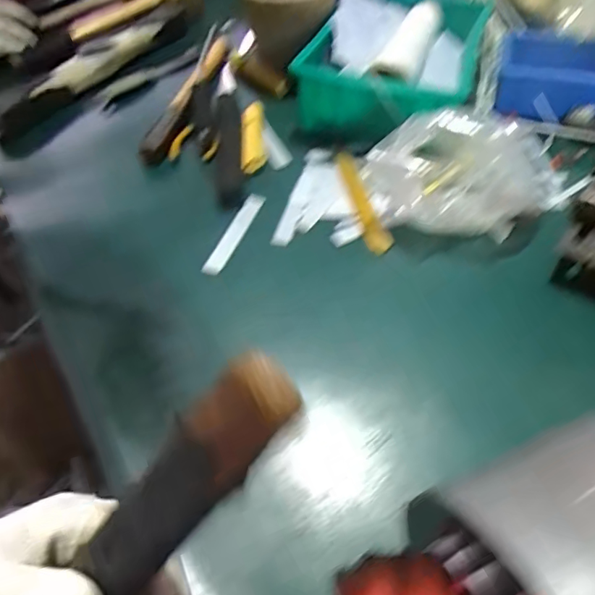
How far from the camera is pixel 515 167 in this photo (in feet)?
1.714

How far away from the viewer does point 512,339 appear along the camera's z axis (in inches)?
17.07

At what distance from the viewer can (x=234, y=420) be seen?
0.452 feet

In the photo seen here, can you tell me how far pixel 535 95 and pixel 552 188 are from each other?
10.9 cm

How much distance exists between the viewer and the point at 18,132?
58.1 cm

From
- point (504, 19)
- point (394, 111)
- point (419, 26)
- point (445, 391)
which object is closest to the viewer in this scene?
point (445, 391)

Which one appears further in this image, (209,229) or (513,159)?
(513,159)

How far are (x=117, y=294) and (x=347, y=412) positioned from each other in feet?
0.712

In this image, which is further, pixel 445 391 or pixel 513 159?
pixel 513 159

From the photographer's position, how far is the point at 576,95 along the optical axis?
537 mm

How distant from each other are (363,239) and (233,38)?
0.389m

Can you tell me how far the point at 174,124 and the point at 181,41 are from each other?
193 millimetres

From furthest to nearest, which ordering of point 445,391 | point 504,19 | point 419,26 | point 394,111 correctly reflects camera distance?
point 504,19 > point 419,26 > point 394,111 > point 445,391

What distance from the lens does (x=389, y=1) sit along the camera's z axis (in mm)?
620

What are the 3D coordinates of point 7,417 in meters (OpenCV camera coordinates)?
(-0.467, 0.193, 0.834)

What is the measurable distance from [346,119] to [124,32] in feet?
0.974

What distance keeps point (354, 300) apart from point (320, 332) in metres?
0.041

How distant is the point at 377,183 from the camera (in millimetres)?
511

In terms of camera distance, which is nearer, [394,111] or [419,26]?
[394,111]

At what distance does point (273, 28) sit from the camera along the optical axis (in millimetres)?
571

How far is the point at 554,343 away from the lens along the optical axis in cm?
42.2

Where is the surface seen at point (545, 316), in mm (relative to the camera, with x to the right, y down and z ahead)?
(204, 16, 426)

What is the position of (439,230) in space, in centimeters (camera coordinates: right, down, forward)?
(12.5, -5.9, 46.0)
